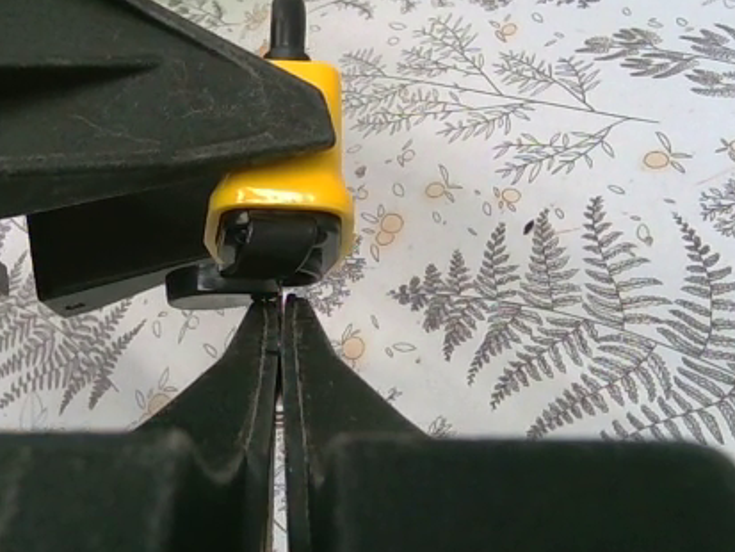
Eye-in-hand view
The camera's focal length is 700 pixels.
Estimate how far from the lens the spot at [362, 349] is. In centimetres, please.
~28.7 cm
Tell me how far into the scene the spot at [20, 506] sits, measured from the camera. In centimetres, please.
~3.1 cm
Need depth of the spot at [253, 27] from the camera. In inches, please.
~16.9 in
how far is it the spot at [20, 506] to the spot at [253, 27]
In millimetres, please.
~435 mm
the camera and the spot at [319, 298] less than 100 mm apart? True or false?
false
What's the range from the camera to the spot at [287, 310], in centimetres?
~13.4 cm
